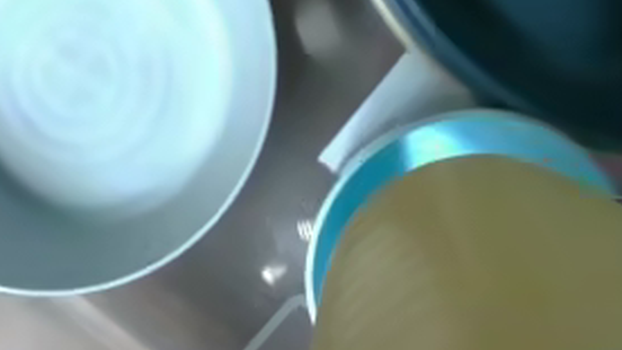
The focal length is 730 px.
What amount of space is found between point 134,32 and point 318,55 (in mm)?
65

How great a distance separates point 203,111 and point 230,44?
24 mm

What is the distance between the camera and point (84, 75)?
234 mm

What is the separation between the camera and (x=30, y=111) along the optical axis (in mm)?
233

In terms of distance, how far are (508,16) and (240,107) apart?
0.092 meters

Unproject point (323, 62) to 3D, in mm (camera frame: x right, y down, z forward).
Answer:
(4, -39, 263)

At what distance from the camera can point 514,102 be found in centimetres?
17.9

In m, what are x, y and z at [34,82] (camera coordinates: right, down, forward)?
(-0.088, -0.029, 0.233)

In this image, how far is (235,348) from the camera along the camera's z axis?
266 mm

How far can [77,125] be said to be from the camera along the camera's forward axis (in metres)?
0.235

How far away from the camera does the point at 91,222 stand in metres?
0.231

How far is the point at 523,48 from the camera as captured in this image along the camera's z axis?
241 mm

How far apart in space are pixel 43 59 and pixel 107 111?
0.025 meters

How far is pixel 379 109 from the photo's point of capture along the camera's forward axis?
26.4 cm
